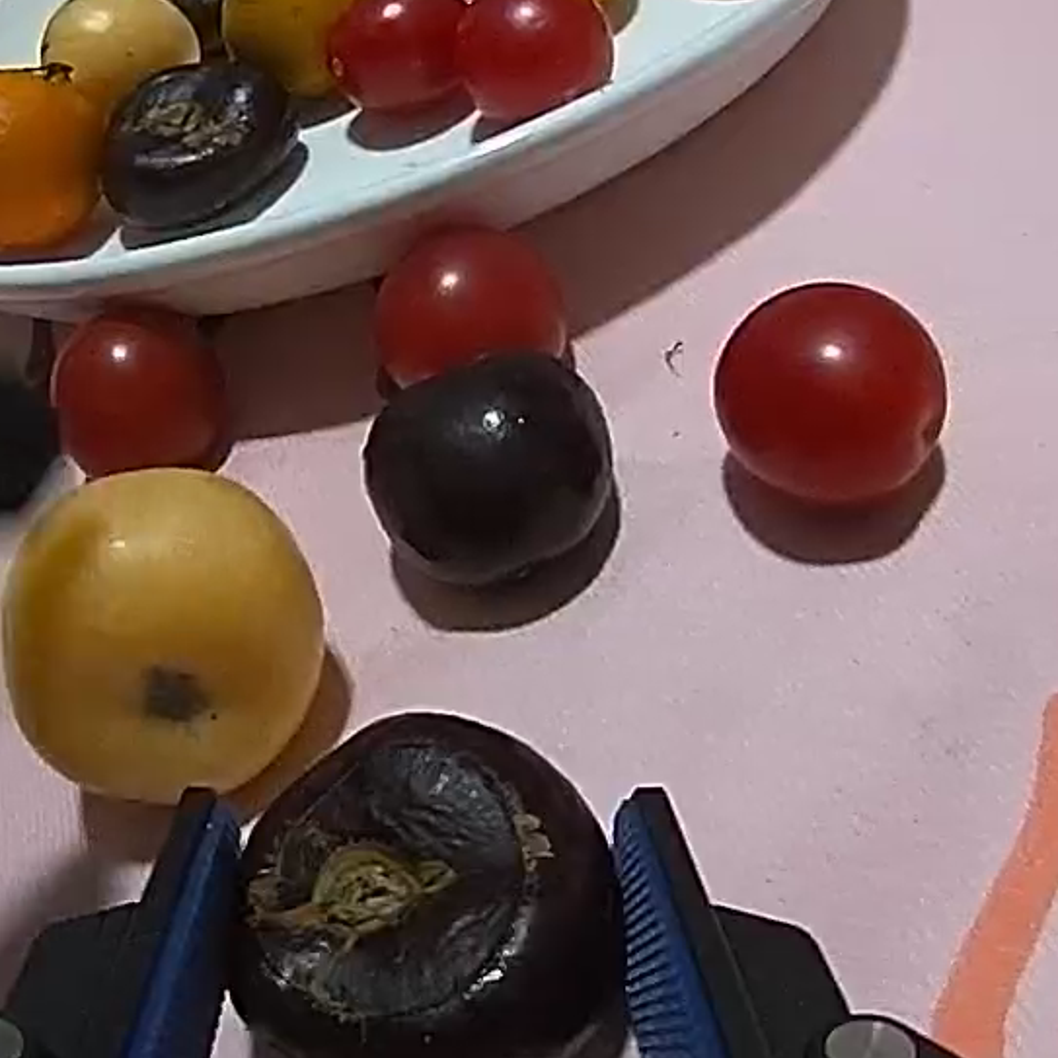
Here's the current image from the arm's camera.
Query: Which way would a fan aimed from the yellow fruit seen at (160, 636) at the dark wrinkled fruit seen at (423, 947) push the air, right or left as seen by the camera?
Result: right
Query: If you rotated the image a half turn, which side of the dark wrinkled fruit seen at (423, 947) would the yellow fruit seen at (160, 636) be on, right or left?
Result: right
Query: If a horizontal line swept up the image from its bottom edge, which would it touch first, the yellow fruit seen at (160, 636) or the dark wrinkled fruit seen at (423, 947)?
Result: the dark wrinkled fruit
